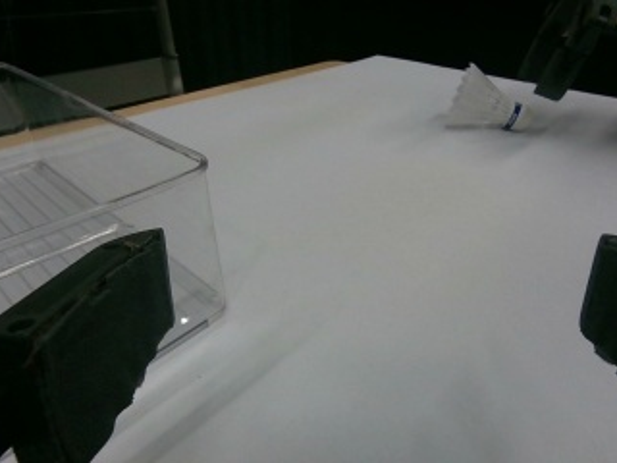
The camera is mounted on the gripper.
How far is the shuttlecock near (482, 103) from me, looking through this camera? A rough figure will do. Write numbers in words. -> forty centimetres
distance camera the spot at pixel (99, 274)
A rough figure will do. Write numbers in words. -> seven centimetres
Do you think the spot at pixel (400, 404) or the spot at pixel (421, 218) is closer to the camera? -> the spot at pixel (400, 404)
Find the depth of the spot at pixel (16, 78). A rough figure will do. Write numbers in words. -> thirty centimetres
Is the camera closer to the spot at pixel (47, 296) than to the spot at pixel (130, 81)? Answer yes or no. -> yes
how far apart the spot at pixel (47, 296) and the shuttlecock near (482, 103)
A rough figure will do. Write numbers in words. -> forty-two centimetres
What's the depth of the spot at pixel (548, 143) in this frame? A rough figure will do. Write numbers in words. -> thirty-eight centimetres
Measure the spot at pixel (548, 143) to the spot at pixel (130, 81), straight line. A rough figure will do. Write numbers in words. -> one hundred sixty-four centimetres
